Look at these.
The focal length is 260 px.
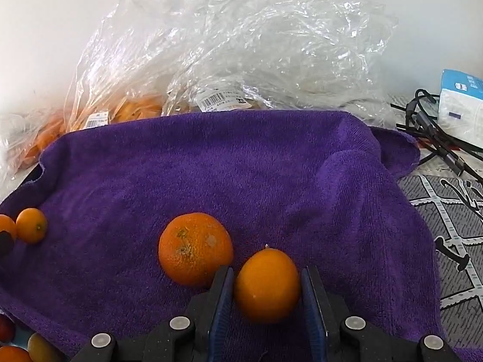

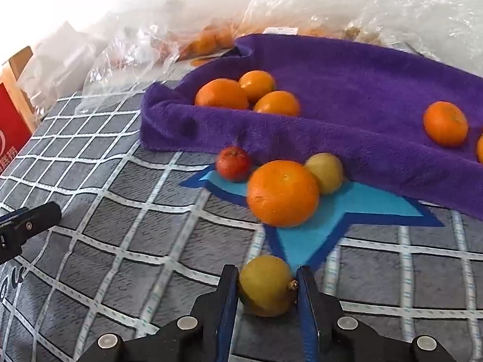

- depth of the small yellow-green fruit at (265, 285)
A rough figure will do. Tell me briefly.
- 10 cm from the camera.
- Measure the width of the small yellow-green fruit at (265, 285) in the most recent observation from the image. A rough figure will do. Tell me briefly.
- roughly 2 cm
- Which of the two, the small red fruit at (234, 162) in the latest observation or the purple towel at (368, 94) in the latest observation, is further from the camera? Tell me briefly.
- Probably the purple towel.
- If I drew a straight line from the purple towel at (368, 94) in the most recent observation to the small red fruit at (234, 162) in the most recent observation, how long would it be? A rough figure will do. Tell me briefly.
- Around 17 cm.
